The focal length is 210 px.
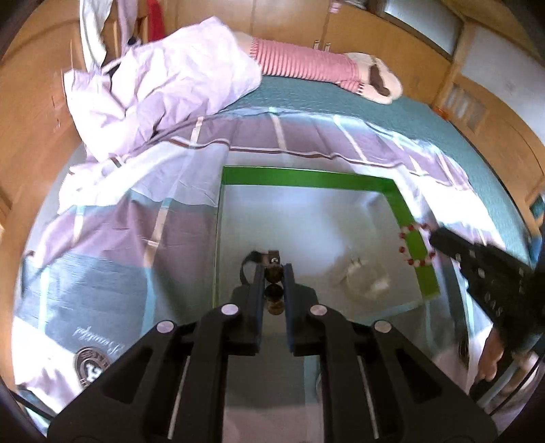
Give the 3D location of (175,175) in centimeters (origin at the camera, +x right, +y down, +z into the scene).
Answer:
(-17.0, -7.3, 33.5)

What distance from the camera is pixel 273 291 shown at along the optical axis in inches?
4.62

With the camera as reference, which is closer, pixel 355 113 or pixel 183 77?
pixel 183 77

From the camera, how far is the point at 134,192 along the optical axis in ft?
0.927

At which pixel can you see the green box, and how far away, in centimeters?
(306, 177), 29.2 centimeters

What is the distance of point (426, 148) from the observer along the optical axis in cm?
55.2

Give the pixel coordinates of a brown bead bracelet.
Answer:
[274,290]

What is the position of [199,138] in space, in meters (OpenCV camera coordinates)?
(-0.152, -0.163, 0.397)

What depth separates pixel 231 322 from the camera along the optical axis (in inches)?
2.95

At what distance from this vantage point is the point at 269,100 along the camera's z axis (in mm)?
574

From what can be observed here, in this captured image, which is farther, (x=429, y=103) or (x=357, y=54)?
(x=429, y=103)

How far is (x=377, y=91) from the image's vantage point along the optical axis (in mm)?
737

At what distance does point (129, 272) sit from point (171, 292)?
0.073 metres

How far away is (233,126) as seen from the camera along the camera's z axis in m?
0.445

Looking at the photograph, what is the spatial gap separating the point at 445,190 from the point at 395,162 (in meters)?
0.199

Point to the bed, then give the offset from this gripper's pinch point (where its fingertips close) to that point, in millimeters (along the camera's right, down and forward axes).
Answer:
(102, 238), offset (-251, -3, 101)

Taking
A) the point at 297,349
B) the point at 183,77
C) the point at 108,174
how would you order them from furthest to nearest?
the point at 183,77 > the point at 108,174 > the point at 297,349

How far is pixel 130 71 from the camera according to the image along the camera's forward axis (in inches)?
12.12

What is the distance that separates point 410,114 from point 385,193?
0.850 metres

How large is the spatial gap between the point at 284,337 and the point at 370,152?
18.26 inches
